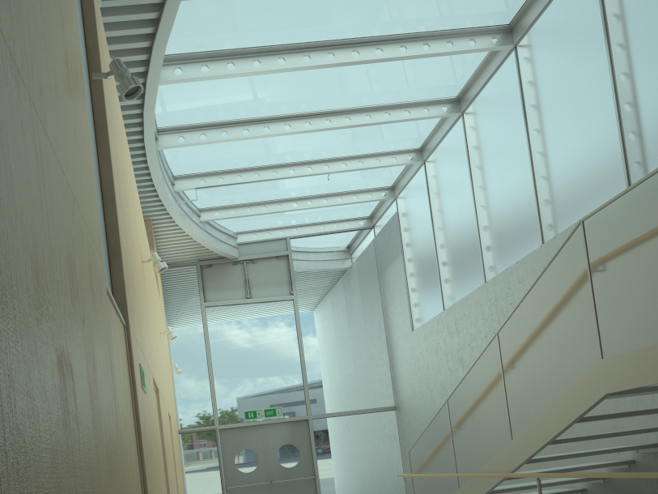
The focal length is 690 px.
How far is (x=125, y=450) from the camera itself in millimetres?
2890

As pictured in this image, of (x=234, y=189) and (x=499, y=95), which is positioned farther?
(x=234, y=189)

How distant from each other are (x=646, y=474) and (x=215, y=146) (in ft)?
27.2

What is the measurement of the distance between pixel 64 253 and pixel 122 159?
11.5ft

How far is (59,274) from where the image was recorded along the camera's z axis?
5.38 ft

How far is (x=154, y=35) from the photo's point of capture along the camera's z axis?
729 cm

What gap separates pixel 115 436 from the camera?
2303mm

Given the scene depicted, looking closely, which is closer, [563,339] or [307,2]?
[563,339]

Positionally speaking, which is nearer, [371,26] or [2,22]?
[2,22]

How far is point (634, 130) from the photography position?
7193mm

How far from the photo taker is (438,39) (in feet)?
30.7

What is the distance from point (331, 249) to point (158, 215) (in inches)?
186

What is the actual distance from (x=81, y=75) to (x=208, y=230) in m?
11.0

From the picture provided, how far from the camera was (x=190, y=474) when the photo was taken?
13.5 meters

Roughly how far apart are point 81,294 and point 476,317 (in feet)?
30.1

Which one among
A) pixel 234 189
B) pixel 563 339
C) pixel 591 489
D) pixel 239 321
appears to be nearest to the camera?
pixel 563 339

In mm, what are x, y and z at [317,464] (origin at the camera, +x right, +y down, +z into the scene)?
(-225, 4525, 14013)

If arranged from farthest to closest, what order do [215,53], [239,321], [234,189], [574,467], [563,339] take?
[239,321] > [234,189] > [215,53] > [574,467] > [563,339]

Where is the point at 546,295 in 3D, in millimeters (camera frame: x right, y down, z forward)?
(1730, 391, 5622)

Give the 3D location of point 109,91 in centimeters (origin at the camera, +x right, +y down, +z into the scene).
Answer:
(-137, -93, 462)

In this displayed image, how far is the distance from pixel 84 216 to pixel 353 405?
12797 millimetres

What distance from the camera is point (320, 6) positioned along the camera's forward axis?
8.27m

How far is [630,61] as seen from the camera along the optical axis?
731 cm
